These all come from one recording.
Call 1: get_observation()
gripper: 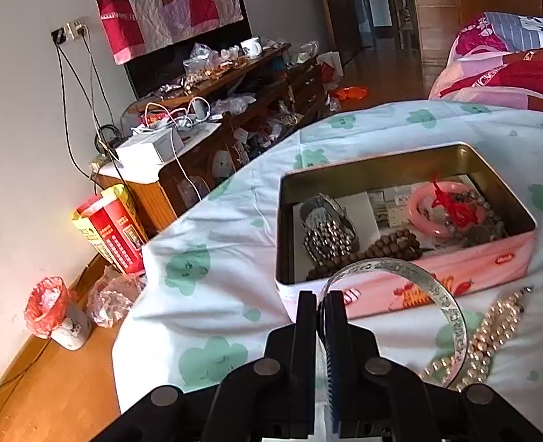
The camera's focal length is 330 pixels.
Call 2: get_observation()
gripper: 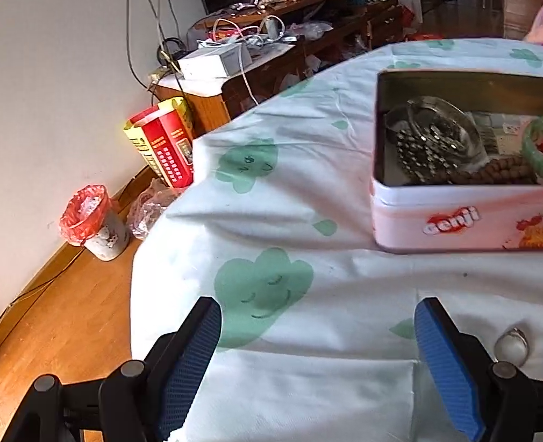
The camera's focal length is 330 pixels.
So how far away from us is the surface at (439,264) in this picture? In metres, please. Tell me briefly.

Around 0.156 m.

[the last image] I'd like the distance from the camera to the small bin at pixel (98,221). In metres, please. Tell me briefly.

The small bin at pixel (98,221) sits about 1.046 m away.

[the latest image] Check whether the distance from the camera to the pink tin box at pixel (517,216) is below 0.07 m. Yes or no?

No.

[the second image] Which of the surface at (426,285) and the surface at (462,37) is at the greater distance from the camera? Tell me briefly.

The surface at (462,37) is further away.

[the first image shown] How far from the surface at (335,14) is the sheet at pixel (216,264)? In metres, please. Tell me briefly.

~3.333 m

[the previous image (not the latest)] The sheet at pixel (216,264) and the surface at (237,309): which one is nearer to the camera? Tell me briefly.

The surface at (237,309) is closer.

